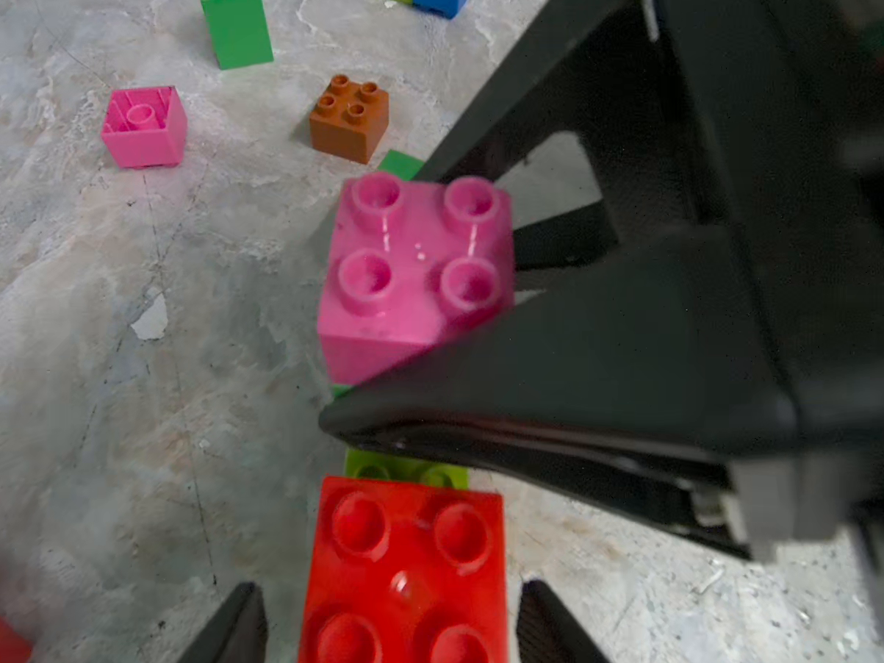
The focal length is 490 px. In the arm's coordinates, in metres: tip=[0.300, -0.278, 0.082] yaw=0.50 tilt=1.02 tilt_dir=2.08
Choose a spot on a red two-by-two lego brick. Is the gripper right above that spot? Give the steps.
Red two-by-two lego brick: pixel (405, 603)
Going straight down, the gripper lands at: (391, 593)
Error right in the picture ≈ 0.002 m
Error up in the picture ≈ -0.002 m
Picture right, in the arm's axes = (cos(yaw), sin(yaw)) = (cos(0.50), sin(0.50)) = (0.878, 0.479)
Picture up, in the arm's axes = (-sin(yaw), cos(yaw)) = (-0.479, 0.878)
Move = error right * picture right + error up * picture up = 0.002 * (0.878, 0.479) + (-0.002) * (-0.479, 0.878) = (0.003, -0.001) m
Goal = tip + move = (0.300, -0.278) + (0.003, -0.001) = (0.303, -0.279) m
Length of the move = sqrt(0.003^2 + (-0.001)^2) = 0.003 m
Lined up (within 0.02 m)? 0.003 < 0.02, so yes
